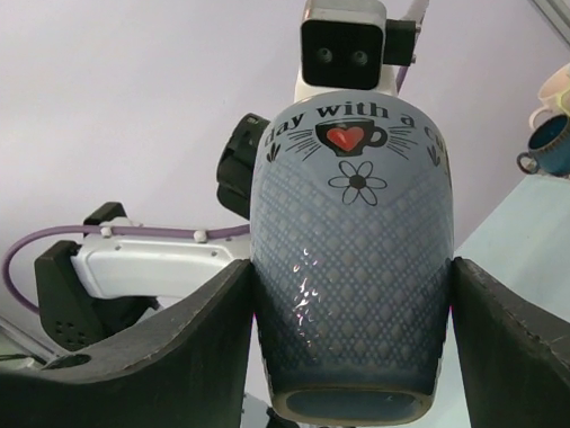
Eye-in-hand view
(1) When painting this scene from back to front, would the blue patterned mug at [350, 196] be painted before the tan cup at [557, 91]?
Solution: No.
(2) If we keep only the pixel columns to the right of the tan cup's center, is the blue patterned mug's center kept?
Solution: No.
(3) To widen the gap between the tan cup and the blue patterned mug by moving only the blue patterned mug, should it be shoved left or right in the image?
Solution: Left.
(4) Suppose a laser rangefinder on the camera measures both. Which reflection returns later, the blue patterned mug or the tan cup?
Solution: The tan cup.
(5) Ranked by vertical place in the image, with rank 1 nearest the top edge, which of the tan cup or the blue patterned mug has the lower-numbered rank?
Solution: The tan cup.
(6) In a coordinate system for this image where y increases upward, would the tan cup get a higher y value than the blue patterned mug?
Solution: Yes.
